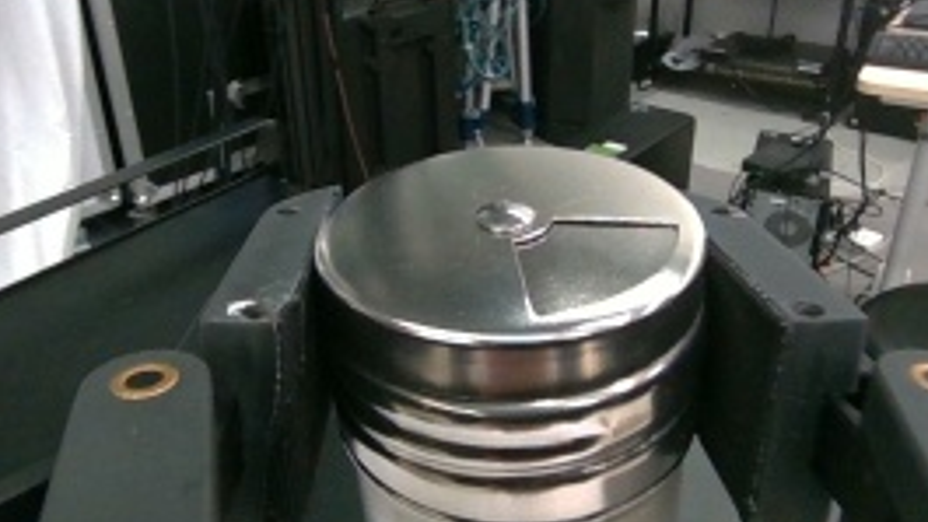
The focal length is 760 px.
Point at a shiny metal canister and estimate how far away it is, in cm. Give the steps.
Pixel: (513, 257)
Edge pixels: (334, 387), (691, 387)
Size in pixels = 691 - 334 = 357 px
Actual size ~ 3.7 cm
Depth = focal length * actual size / size in pixels = 760 * 3.7 / 357 = 7.9 cm
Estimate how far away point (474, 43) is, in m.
2.255
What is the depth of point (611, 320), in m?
0.070
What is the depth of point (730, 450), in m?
0.081
